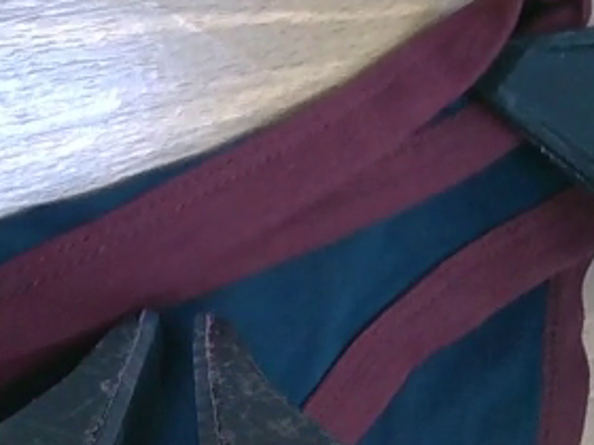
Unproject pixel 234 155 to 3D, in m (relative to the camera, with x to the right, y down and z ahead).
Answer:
(-0.012, -0.013, 0.159)

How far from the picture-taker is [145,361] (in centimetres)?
12.1

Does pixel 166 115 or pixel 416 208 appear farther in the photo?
pixel 416 208

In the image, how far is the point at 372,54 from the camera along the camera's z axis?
0.608ft

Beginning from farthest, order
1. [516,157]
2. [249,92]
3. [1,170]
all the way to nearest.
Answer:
[516,157], [249,92], [1,170]

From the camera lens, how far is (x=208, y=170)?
15.6 cm

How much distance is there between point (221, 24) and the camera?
0.527 ft

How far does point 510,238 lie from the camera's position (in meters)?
0.209

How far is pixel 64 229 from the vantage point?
0.139 metres

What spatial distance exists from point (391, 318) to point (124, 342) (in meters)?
0.079

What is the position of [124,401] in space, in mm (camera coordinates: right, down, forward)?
(-22, 22, 101)

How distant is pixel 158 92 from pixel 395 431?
0.094 metres

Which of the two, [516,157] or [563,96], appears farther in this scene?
[516,157]

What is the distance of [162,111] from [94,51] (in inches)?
0.66

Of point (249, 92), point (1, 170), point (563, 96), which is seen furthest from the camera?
point (563, 96)

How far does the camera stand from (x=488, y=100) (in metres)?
0.193

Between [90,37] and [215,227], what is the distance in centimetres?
4.1

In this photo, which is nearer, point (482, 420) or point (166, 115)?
point (166, 115)

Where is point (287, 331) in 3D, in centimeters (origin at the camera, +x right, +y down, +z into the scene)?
(-0.2, 2.2, 17.0)

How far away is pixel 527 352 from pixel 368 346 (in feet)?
0.181

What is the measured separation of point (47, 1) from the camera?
13.8 centimetres

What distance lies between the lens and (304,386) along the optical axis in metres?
0.174
